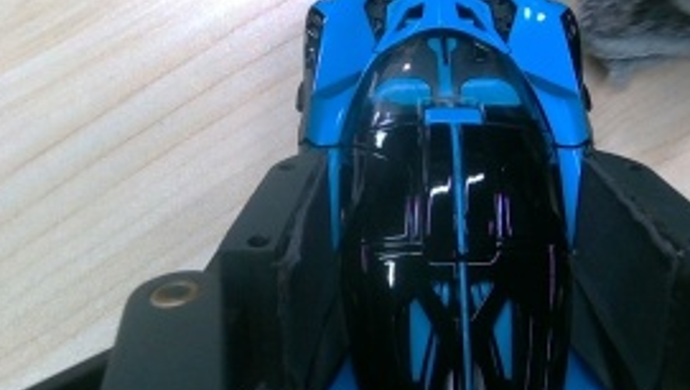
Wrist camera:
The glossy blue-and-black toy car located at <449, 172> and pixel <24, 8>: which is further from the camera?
Pixel <24, 8>.
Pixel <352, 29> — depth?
I'd say 0.124 m.
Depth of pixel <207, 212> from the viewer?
0.141 m.
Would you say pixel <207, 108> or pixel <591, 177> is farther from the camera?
That's pixel <207, 108>.
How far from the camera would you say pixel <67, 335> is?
Looks like 0.131 m.
